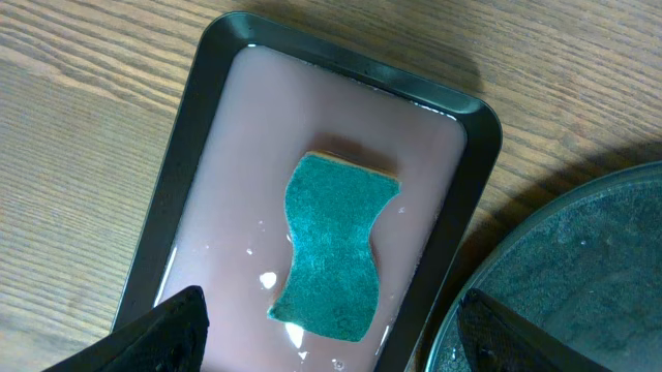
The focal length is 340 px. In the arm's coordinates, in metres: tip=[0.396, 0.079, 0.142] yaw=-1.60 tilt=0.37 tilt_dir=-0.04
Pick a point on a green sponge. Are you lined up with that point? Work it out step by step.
Green sponge: at (338, 192)
Spot straight below the gripper: (331, 224)
Offset right in the picture ≈ 0.004 m
Offset up in the picture ≈ 0.020 m
Picture right, in the arm's axes = (cos(yaw), sin(yaw)) = (cos(-1.60), sin(-1.60)) = (-0.029, -1.000)
Picture up, in the arm's axes = (-sin(yaw), cos(yaw)) = (1.000, -0.029)
Move = offset right × picture right + offset up × picture up = 0.004 × (-0.029, -1.000) + 0.020 × (1.000, -0.029) = (0.020, -0.005) m
New position = tip + move = (0.396, 0.079) + (0.020, -0.005) = (0.416, 0.074) m
Distance to move = √(0.020² + (-0.005)²) = 0.021 m
Lined up (within 0.02 m)? 0.021 ≥ 0.02, so no
